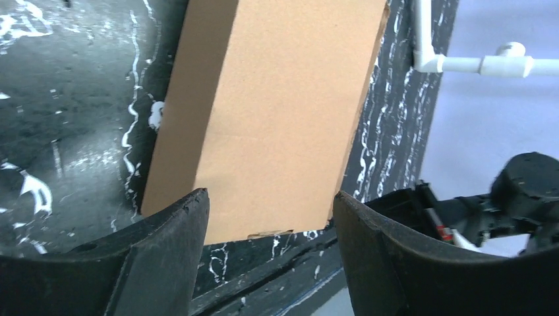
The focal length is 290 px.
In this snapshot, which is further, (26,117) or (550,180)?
(550,180)

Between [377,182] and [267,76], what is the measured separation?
0.440 m

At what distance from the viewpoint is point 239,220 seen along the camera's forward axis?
0.702 ft

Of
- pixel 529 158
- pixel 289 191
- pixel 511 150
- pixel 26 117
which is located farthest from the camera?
pixel 511 150

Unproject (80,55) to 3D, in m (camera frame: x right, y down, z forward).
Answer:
(-0.117, -0.063, 0.169)

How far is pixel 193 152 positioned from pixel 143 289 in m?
0.115

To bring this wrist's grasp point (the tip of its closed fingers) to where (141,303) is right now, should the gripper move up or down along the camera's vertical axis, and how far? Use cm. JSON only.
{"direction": "down", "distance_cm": 2.1}

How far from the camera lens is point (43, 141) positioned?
0.545ft

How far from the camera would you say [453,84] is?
0.742 m

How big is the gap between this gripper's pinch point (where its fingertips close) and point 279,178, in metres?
0.086

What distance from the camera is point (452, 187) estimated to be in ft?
2.538

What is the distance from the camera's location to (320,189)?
281 mm

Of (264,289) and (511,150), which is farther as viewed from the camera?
(511,150)

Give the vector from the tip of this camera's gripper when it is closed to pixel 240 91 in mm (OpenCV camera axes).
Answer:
(-20, -63, 38)

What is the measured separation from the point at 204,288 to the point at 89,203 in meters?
0.151

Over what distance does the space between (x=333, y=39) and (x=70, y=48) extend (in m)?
0.190

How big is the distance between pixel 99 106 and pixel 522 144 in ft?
2.766

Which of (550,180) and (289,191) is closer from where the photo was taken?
(289,191)

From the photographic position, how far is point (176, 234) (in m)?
0.102

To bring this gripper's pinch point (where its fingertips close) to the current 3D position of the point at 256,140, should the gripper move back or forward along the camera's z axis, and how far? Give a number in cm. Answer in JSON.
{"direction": "forward", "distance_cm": 5.7}

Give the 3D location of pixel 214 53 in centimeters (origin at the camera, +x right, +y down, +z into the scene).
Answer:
(-3.8, -6.8, 18.0)

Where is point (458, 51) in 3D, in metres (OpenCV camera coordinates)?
(0.477, -0.283, 0.730)

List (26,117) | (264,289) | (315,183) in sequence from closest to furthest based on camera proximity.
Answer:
(26,117), (315,183), (264,289)

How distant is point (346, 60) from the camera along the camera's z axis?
263mm

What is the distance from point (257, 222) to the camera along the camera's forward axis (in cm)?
22.9

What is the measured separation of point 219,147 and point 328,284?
1.369 feet

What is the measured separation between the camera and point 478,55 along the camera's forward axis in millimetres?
702
